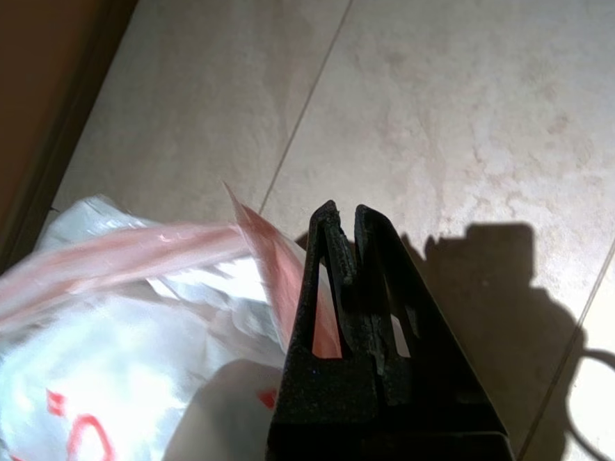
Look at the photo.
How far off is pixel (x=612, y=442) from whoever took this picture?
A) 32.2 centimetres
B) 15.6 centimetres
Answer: A
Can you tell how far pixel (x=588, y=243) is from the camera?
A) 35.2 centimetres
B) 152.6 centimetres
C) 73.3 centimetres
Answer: A
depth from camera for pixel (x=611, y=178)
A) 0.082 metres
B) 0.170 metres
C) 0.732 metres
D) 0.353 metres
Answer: D
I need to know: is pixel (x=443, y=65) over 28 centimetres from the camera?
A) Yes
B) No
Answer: A
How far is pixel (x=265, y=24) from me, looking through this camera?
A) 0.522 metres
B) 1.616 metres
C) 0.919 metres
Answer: A
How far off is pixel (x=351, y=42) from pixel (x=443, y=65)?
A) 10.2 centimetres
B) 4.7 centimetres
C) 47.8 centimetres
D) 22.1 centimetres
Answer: A
